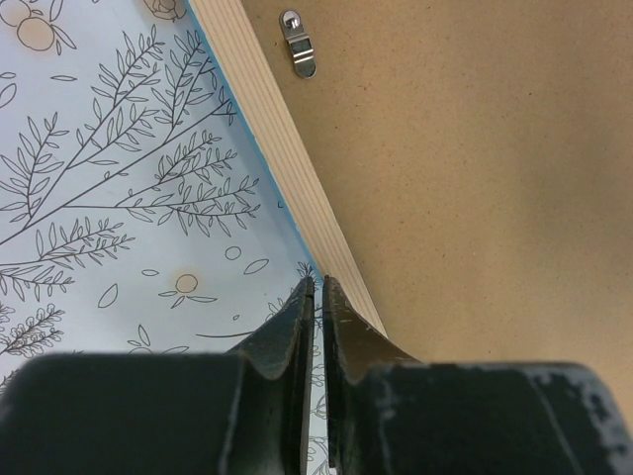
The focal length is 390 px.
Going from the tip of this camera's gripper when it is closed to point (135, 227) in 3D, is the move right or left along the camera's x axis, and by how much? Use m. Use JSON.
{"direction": "left", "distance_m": 0.069}

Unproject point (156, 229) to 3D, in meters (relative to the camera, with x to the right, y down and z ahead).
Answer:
(-0.064, -0.004, 0.148)

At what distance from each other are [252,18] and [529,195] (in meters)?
0.140

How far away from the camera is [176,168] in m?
0.145

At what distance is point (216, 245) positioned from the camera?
0.156 meters

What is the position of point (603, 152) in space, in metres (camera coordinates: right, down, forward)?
(0.135, -0.041, 0.184)

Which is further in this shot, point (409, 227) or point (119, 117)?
point (409, 227)

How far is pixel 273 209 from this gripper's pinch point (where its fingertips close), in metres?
0.037

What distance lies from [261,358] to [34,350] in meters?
0.125

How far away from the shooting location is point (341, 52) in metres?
0.139

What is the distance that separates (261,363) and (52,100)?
12.0cm

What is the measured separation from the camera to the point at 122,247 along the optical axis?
0.481ft

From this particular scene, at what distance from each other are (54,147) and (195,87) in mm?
52

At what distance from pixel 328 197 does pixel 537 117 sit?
3.98 inches

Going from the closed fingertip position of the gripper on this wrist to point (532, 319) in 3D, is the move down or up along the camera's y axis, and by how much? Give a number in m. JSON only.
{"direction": "down", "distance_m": 0.022}

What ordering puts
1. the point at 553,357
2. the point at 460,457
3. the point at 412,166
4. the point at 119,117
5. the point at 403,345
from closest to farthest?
the point at 460,457, the point at 119,117, the point at 412,166, the point at 403,345, the point at 553,357

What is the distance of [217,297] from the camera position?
162 millimetres

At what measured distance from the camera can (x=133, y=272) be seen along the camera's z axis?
0.150 m

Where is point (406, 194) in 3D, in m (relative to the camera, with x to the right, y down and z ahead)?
(0.035, -0.018, 0.161)

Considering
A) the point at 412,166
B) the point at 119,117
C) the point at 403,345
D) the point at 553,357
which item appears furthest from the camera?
the point at 553,357

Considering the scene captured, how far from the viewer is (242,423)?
0.036m

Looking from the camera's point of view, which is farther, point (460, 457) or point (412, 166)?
point (412, 166)

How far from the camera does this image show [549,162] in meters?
0.177

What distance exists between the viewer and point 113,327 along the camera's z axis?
0.153 meters

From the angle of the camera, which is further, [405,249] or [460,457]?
[405,249]

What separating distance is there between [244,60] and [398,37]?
0.059m

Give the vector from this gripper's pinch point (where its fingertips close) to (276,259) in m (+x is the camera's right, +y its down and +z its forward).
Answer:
(-0.017, -0.011, 0.015)
